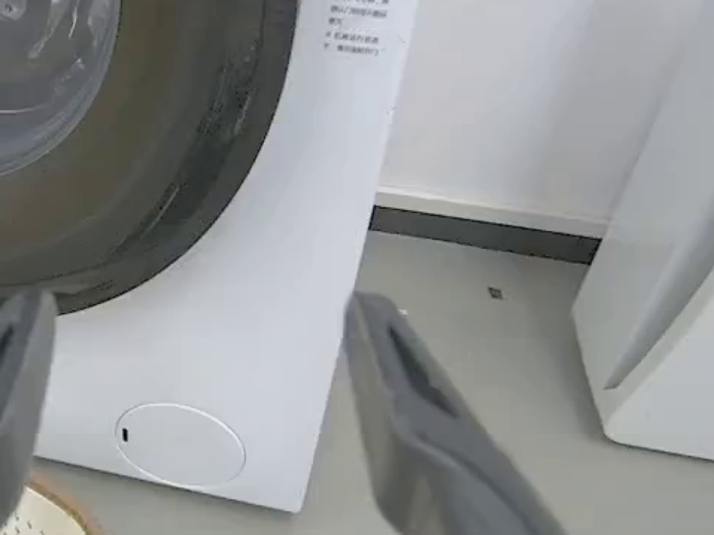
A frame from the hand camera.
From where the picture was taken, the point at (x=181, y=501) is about 66.6 centimeters away.
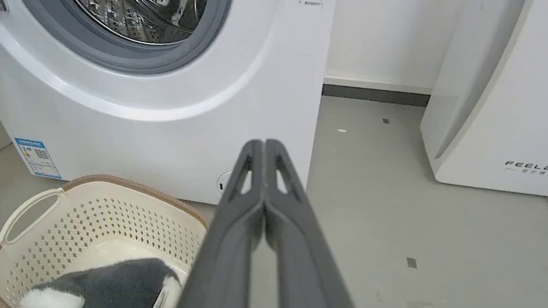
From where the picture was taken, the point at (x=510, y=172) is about 73.8 centimeters away.
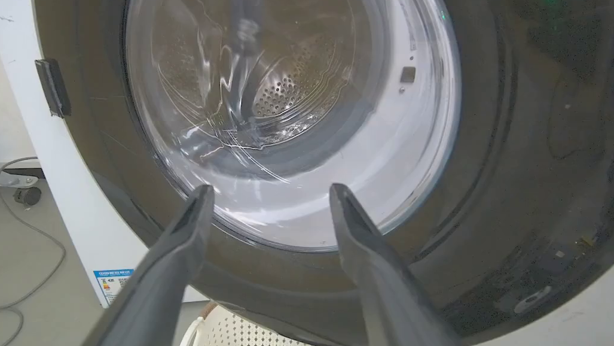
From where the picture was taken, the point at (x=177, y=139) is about 38.3 centimeters away.
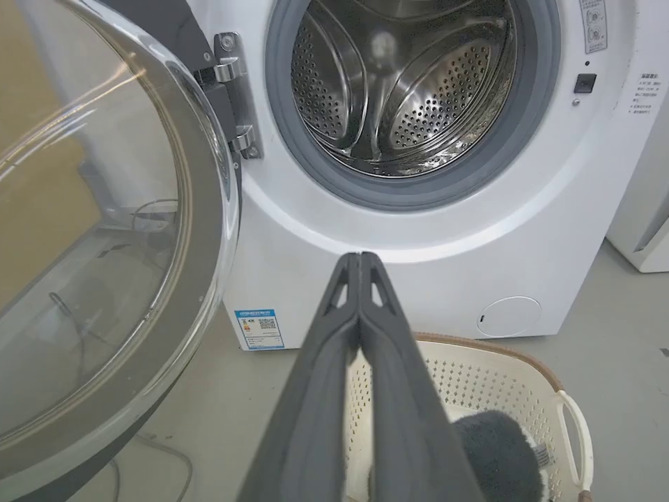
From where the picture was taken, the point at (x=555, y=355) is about 61.6 centimeters away.
